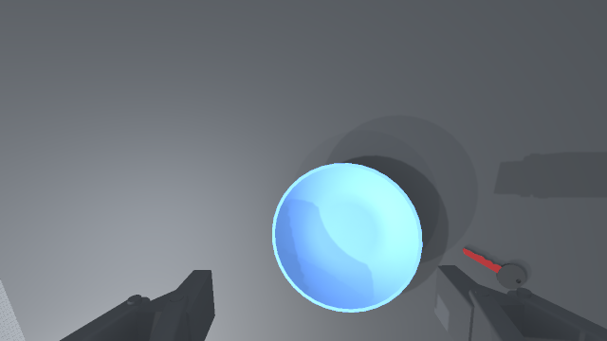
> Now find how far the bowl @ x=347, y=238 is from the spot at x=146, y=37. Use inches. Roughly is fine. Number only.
12
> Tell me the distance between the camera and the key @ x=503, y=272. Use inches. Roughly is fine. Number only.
11
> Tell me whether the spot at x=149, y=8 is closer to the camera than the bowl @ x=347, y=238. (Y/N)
N
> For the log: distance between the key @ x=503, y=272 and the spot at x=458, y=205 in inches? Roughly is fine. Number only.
3
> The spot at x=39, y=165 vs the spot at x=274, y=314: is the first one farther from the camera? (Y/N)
Y
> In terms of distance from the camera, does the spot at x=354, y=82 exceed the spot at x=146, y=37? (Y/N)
N
